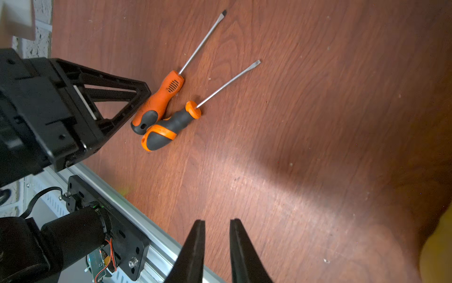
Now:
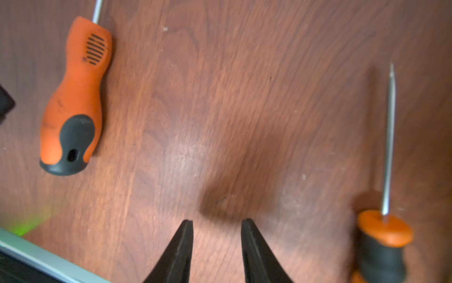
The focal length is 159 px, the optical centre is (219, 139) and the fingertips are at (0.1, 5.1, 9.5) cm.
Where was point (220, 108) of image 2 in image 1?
[237, 120]
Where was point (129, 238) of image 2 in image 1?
[181, 202]
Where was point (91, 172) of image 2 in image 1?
[165, 157]
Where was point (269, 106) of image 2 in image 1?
[266, 117]
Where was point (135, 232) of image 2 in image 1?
[184, 198]
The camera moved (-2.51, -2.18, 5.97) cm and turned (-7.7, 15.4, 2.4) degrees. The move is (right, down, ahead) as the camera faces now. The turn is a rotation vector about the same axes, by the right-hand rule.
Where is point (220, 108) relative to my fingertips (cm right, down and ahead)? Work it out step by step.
Same point in image 1: (237, 120)
Lens distortion: small
Corrected for the turn = (237, 120) rotated by (7.7, -15.4, -2.4) degrees = (193, 98)
Disparity in x = 193 − 220 = -27 px
Pixels from centre = 193 − 219 = -26 px
Depth = (focal length × move right − pixels from centre × move ahead) / disparity = (159 × (-2.51) − (-26) × 5.97) / (-27) = (-399.09 − (-155.22)) / (-27) = -243.87 / (-27) = 9.0 cm
Right of the camera ≈ 0.1 cm
Down from the camera ≈ -1.6 cm
Offset = (right, down, depth) − fingertips = (0.1, -1.6, 9.0) − (0.1, 5.1, 9.5) = (0.0, -6.7, -0.5) cm
Is that point where the fingertips would close? no
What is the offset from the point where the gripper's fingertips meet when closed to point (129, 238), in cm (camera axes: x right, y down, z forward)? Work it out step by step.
Same point in image 1: (181, 202)
Lens distortion: small
Corrected for the turn = (181, 202) rotated by (7.7, -15.4, -2.4) degrees = (137, 186)
Disparity in y = 186 − 238 = -52 px
Pixels from centre = 186 − 139 = 47 px
Depth = (focal length × move down − pixels from centre × move ahead) / disparity = (159 × (-2.18) − 47 × 5.97) / (-52) = (-346.62 − 280.59) / (-52) = -627.21 / (-52) = 12.1 cm
Right of the camera ≈ -6.8 cm
Down from the camera ≈ 7.1 cm
Offset = (right, down, depth) − fingertips = (-6.8, 7.1, 12.1) − (0.1, 5.1, 9.5) = (-6.9, 2.0, 2.6) cm
Is that point where the fingertips would close? no
